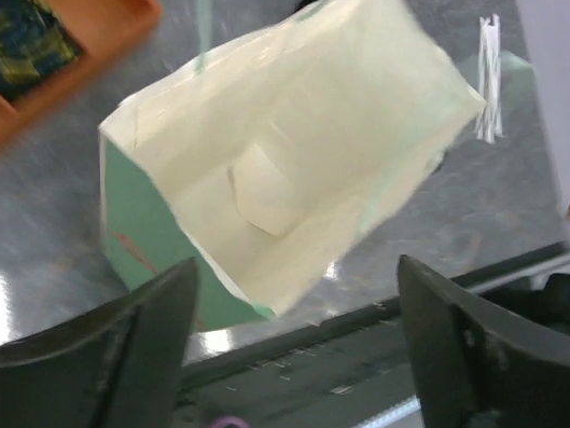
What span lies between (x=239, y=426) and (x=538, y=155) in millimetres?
729

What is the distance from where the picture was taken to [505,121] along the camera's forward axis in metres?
0.761

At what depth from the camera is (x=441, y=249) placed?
63.6 cm

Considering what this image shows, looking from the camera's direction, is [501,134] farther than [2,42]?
Yes

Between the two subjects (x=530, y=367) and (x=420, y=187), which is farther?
(x=420, y=187)

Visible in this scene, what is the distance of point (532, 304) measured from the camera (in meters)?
0.595

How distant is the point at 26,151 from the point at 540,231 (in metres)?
0.815

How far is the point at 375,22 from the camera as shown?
0.286 m

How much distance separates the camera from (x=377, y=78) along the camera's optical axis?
0.312 meters

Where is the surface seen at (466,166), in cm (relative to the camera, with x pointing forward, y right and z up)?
(69.0, 30.1, 7.9)

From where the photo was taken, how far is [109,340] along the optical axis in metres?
0.083

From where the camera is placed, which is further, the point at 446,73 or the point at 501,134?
the point at 501,134

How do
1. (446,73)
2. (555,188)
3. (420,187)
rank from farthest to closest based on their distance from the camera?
(555,188) → (420,187) → (446,73)

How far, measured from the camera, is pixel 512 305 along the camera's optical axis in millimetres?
634

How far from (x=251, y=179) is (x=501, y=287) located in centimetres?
47.5

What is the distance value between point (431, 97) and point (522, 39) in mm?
712

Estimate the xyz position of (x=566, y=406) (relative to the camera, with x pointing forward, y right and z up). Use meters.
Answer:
(0.053, 0.037, -0.025)

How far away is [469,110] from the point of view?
27.3 cm

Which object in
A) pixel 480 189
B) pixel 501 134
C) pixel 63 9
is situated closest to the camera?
pixel 63 9

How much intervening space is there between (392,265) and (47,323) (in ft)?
1.365

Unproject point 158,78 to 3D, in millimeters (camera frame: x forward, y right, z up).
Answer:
(464, -137, 148)

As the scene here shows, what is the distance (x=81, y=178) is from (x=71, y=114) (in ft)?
0.209

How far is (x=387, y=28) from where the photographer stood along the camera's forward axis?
0.286 metres
